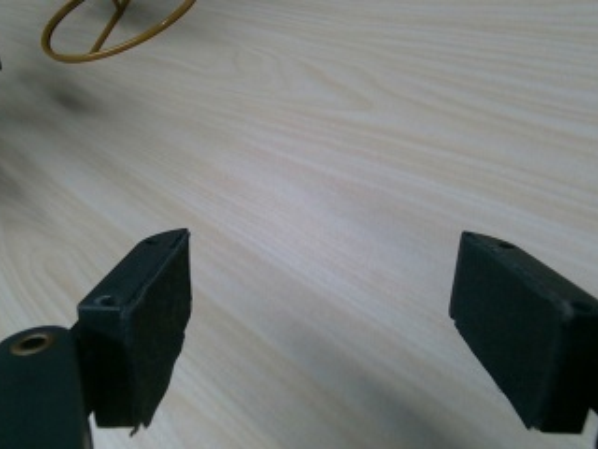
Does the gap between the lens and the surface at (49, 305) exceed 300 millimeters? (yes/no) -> no
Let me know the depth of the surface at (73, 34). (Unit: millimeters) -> Its depth is about 370 millimeters.
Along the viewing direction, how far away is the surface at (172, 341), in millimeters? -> Roughly 85 millimeters from the viewpoint.
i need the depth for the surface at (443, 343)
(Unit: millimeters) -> The surface at (443, 343) sits about 143 millimeters away.
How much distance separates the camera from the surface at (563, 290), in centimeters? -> Roughly 7.1 centimeters from the viewpoint.
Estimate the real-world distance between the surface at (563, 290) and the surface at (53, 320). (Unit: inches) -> I'd say 7.9 inches.
